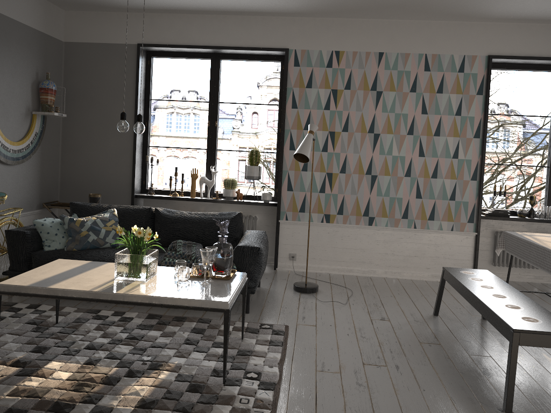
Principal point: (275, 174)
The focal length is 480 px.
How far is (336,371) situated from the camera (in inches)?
121

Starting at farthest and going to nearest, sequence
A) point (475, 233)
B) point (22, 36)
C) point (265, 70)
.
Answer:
point (265, 70) > point (475, 233) > point (22, 36)

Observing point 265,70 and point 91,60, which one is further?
point 265,70

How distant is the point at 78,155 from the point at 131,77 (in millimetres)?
1168

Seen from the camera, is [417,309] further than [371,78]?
No

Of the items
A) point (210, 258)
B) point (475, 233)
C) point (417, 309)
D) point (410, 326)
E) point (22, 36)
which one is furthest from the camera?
point (475, 233)

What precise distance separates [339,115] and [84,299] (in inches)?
143

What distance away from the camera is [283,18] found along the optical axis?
5.60 metres

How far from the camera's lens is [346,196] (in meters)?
5.62

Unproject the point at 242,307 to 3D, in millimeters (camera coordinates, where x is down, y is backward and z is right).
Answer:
(975, -3465, -237)

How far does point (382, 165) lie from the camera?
18.3ft

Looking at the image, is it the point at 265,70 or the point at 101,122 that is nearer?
the point at 101,122

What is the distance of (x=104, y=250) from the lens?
14.4ft

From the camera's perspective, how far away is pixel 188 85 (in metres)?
37.1

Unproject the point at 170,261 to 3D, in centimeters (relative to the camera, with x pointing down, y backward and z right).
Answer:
(76, -413, -91)

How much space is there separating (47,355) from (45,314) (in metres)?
0.79

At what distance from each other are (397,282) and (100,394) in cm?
363

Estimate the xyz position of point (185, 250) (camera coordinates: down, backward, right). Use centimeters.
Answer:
(69, -427, -80)

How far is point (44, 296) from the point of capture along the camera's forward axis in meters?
2.85

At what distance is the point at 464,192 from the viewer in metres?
5.50

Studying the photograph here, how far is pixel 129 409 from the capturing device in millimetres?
2463

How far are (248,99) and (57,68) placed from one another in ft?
103

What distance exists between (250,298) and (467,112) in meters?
3.23
